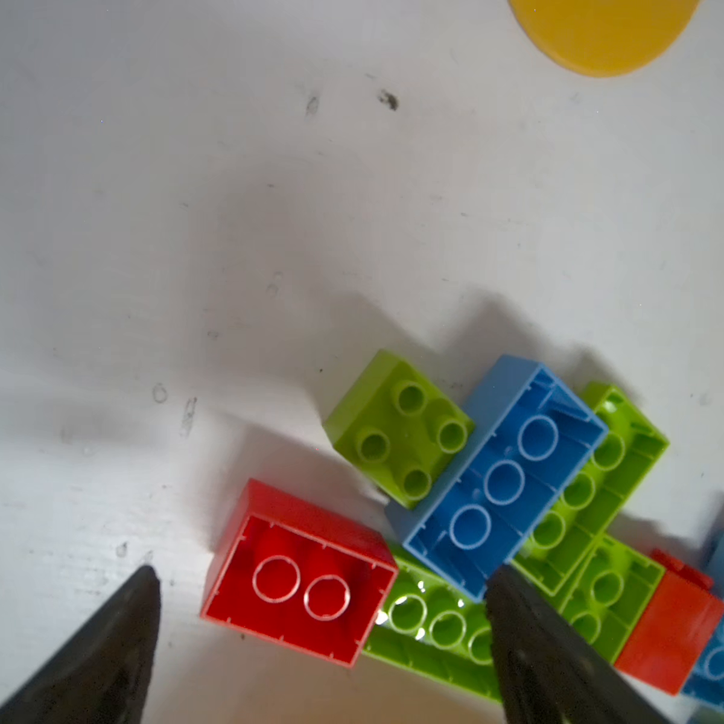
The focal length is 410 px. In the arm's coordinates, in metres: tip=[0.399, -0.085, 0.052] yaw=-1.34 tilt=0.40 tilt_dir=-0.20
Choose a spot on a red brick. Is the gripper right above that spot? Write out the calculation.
Red brick: at (300, 574)
Where the gripper would land: (302, 526)
Gap right in the image ≈ -0.001 m
Gap up in the image ≈ -0.013 m
Image right, in the arm's axes = (cos(yaw), sin(yaw)) = (cos(-1.34), sin(-1.34)) = (0.229, -0.973)
Image up, in the arm's axes = (-sin(yaw), cos(yaw)) = (0.973, 0.229)
Move = gap right × image right + gap up × image up = -0.001 × (0.229, -0.973) + (-0.013) × (0.973, 0.229) = (-0.013, -0.002) m
New position = tip + move = (0.399, -0.085) + (-0.013, -0.002) = (0.386, -0.087) m
Distance to move = √((-0.013)² + (-0.002)²) = 0.013 m
Lined up (within 0.02 m)? 0.013 < 0.02, so yes
